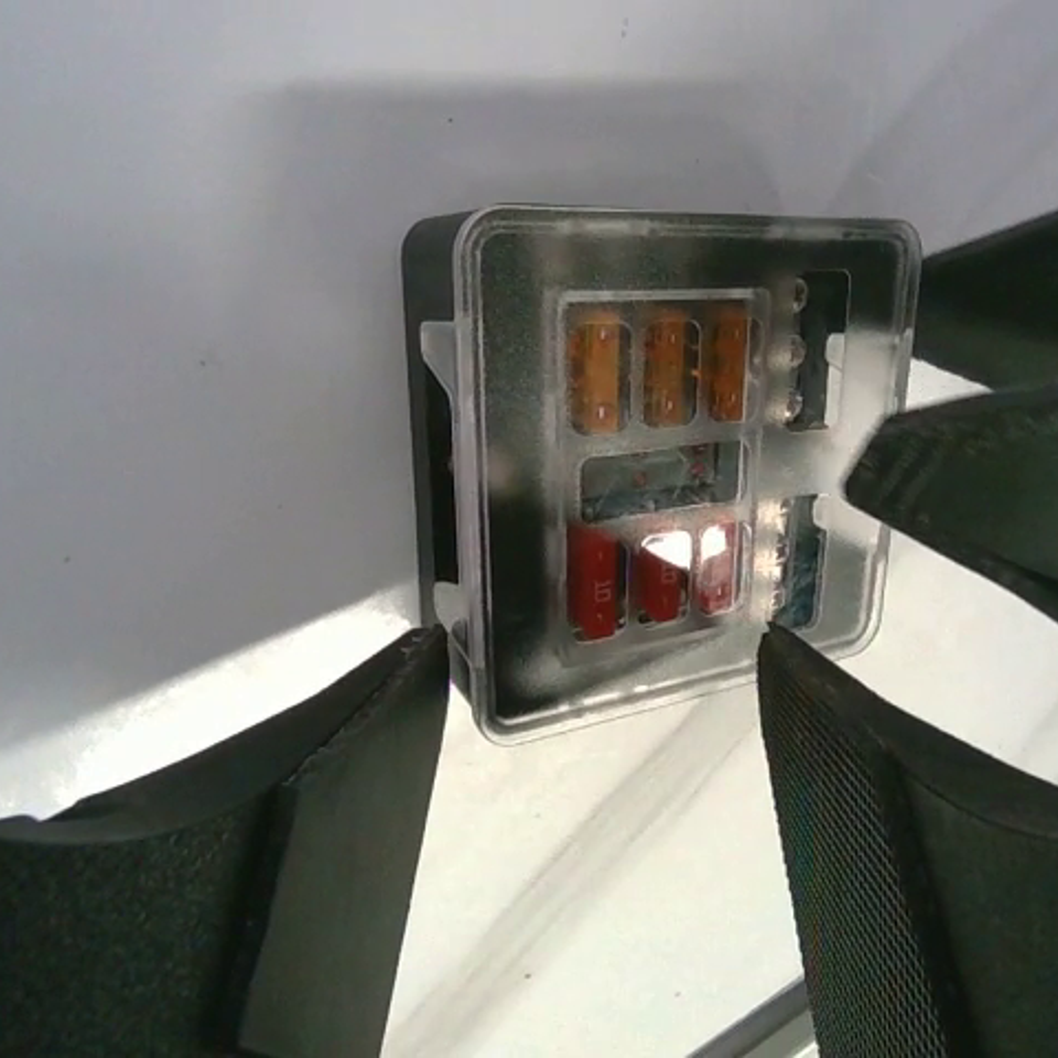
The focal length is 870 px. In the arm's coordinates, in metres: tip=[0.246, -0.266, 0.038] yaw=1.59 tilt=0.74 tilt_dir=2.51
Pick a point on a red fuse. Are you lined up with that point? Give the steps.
Red fuse: at (594, 556)
Spot straight below the gripper: (580, 631)
Gap right in the image: about -0.003 m
Gap up in the image: about 0.017 m
Image right, in the arm's axes = (cos(yaw), sin(yaw)) = (cos(1.59), sin(1.59)) = (-0.019, 1.000)
Image up, in the arm's axes = (-sin(yaw), cos(yaw)) = (-1.000, -0.019)
Move = gap right * image right + gap up * image up = -0.003 * (-0.019, 1.000) + 0.017 * (-1.000, -0.019) = (-0.017, -0.003) m
Target = tip + move = (0.246, -0.266) + (-0.017, -0.003) = (0.229, -0.269) m
Distance to move = sqrt((-0.017)^2 + (-0.003)^2) = 0.017 m
Lined up (within 0.02 m)? 0.017 < 0.02, so yes
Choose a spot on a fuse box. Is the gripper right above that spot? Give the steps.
Fuse box: at (649, 391)
Spot straight below the gripper: (580, 631)
Gap right in the image: about 0.008 m
Gap up in the image: about 0.042 m
Image right, in the arm's axes = (cos(yaw), sin(yaw)) = (cos(1.59), sin(1.59)) = (-0.019, 1.000)
Image up, in the arm's axes = (-sin(yaw), cos(yaw)) = (-1.000, -0.019)
Move = gap right * image right + gap up * image up = 0.008 * (-0.019, 1.000) + 0.042 * (-1.000, -0.019) = (-0.042, 0.007) m
Target = tip + move = (0.246, -0.266) + (-0.042, 0.007) = (0.204, -0.259) m
Distance to move = sqrt((-0.042)^2 + 0.007^2) = 0.043 m
Lined up (within 0.02 m)? 0.043 >= 0.02, so no
